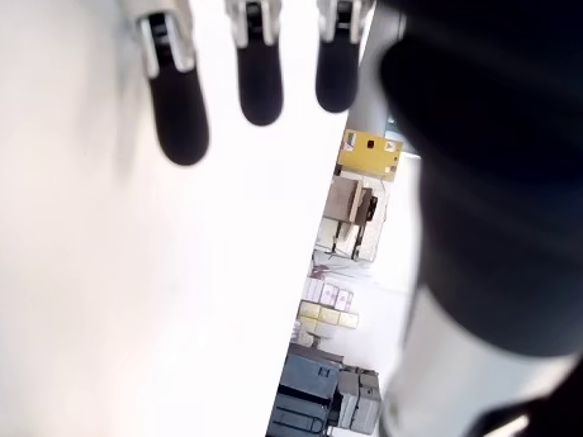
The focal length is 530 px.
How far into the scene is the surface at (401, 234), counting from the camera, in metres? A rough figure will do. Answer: 2.92
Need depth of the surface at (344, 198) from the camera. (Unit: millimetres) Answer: 2526
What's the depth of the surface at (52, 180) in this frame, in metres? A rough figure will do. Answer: 0.10
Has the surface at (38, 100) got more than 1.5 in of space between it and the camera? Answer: Yes.
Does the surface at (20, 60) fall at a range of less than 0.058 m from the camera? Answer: No.
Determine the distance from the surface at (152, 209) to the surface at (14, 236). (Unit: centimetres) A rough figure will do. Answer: 6
